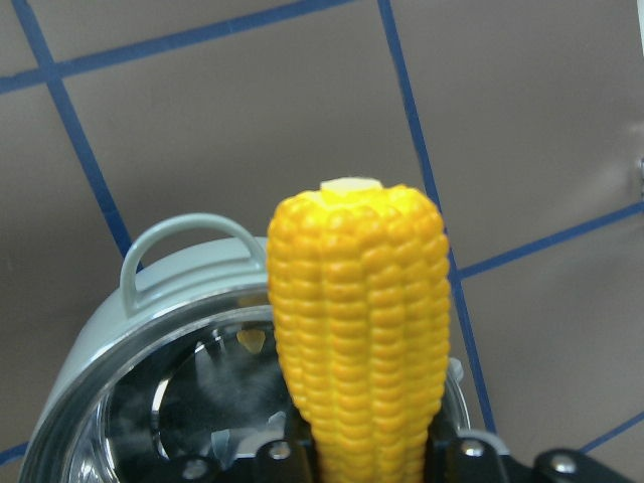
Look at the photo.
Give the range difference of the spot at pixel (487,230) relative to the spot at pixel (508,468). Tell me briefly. About 29.9 cm further away.
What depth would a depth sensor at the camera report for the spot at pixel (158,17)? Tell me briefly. That's 31.4 cm.
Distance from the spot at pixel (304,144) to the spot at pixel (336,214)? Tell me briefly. Around 25.7 cm, point to point.
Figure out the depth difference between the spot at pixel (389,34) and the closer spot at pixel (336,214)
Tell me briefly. Just about 25.2 cm.
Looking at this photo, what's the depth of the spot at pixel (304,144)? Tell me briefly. Depth: 35.4 cm.
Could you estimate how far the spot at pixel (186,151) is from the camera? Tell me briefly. It's 33.2 cm away.
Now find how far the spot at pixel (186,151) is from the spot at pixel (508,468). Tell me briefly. Just about 28.9 cm.
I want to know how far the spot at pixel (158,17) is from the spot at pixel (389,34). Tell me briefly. About 16.8 cm, straight-line.
